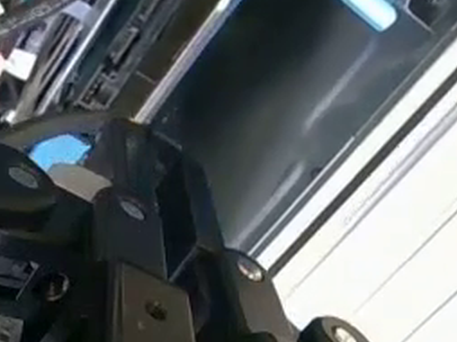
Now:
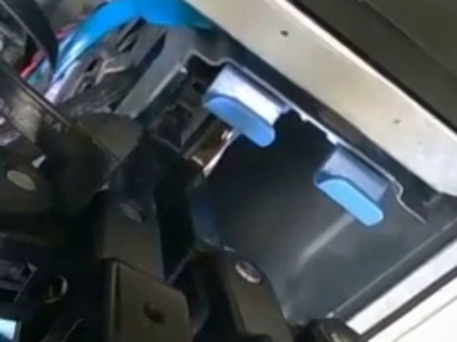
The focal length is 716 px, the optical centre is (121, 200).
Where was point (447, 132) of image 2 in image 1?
out of view
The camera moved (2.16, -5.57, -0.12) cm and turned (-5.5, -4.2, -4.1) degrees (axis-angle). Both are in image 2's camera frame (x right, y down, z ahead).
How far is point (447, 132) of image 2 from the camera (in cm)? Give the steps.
Match in image 1: out of view, so can't triangulate
Depth ≈ 13.5 cm
